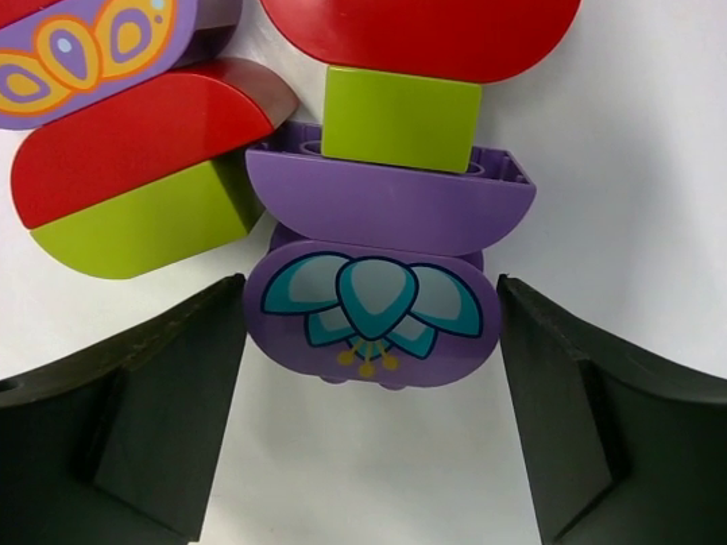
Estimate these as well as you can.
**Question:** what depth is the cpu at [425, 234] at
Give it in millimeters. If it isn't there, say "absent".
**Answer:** absent

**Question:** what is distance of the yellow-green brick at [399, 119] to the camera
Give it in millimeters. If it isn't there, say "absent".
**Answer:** roughly 107 mm

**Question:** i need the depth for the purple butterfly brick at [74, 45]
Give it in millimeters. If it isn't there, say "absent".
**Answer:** roughly 102 mm

